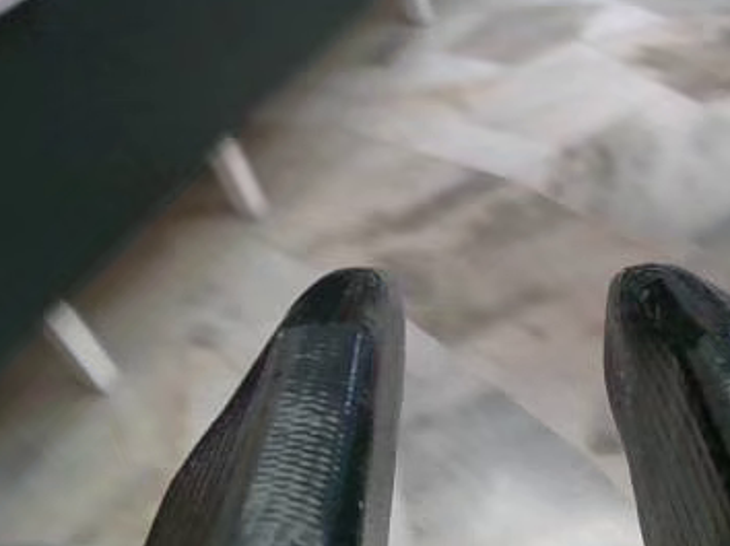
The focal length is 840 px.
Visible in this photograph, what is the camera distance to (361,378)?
0.069 meters

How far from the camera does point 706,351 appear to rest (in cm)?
7.0

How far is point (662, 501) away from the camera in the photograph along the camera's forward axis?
78mm

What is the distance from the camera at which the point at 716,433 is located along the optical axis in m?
0.063

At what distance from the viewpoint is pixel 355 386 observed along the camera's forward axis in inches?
2.69

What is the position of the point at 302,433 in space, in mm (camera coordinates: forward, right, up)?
(64, -5, -12)

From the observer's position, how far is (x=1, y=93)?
91.6 centimetres

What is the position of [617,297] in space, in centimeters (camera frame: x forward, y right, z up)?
(9.3, 2.9, -0.3)

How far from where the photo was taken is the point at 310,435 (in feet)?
0.208

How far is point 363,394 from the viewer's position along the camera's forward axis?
6.8 centimetres

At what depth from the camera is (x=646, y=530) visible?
0.087 m
